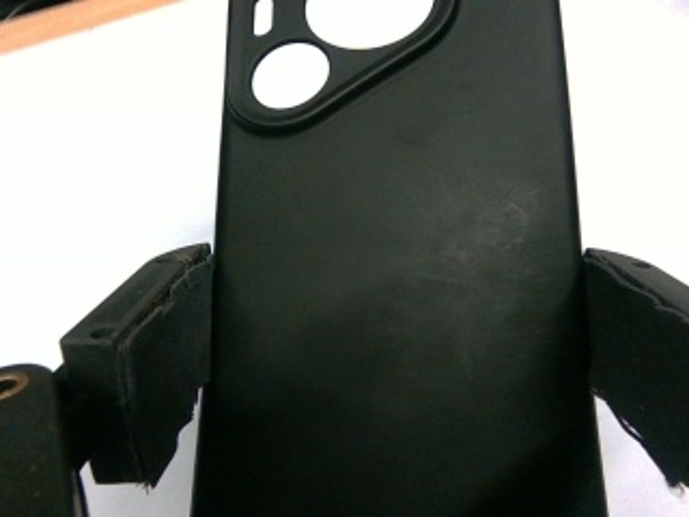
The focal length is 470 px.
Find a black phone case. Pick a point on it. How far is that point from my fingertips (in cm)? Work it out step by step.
Where the fingertips would meet: at (392, 267), depth: about 11.2 cm
Black phone case: at (397, 399), depth: about 8.6 cm
Forward = object depth - fingertip depth = 8.6 - 11.2 = -2.6 cm
Right of the fingertips: about -0.1 cm
Down from the fingertips: about 2.4 cm
Distance = sqrt(forward^2 + right^2 + down^2) = sqrt((-2.6)^2 + (-0.1)^2 + 2.4^2) = 3.5 cm
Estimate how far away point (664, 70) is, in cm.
27.4
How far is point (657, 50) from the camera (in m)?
0.285
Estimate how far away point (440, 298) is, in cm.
8.7
